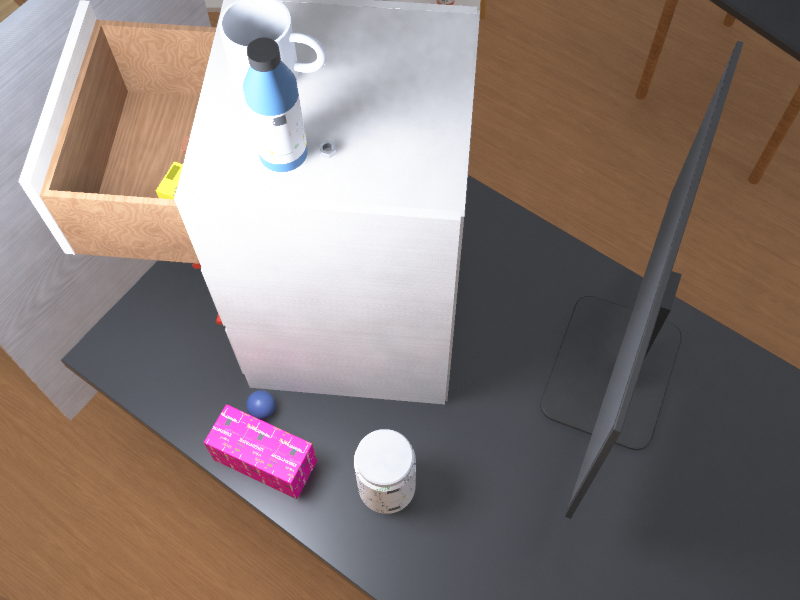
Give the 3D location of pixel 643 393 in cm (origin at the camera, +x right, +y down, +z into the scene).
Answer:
(36.4, 14.0, 142.1)

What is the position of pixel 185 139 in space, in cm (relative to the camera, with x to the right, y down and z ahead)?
(-27.3, -20.4, 120.9)

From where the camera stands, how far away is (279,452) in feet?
4.306

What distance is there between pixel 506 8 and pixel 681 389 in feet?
5.355

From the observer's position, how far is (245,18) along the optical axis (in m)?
1.028

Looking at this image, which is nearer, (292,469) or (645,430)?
(292,469)

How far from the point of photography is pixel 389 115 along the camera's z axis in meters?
1.031

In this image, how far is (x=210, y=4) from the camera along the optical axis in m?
2.734

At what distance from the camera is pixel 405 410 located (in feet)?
4.669

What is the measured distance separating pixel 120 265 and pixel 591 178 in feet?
3.953

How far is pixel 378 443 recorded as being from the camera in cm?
125.5

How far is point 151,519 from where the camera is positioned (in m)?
2.065

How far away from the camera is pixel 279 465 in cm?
130.4

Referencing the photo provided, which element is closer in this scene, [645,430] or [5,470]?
[645,430]

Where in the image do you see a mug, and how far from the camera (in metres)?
(260, 24), 1.041 metres

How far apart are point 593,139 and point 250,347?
1.494m

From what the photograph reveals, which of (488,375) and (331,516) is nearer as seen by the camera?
(331,516)

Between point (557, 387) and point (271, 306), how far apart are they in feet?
1.575

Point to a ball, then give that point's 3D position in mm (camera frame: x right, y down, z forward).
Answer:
(260, 404), at (-204, 152, 1386)
